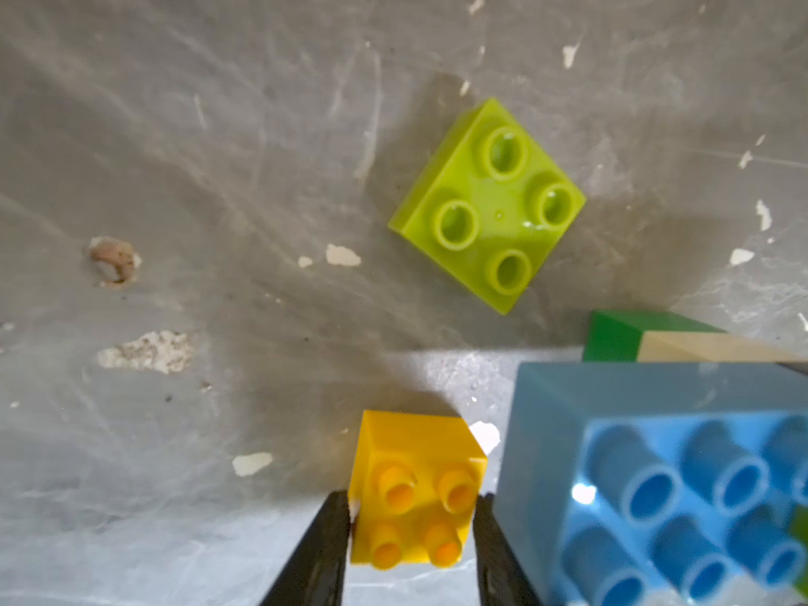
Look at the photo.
In gripper coordinates, how is the small yellow square brick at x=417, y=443 offset from the fingertips?
Right: 3 mm; up: 19 mm; forward: 5 mm.
